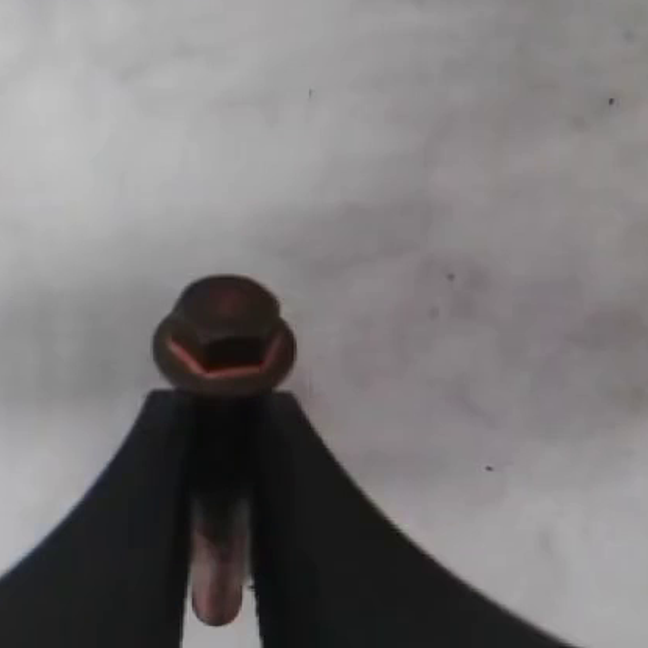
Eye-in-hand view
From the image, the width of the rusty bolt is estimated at 19 mm.
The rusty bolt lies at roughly 101 mm from the camera.
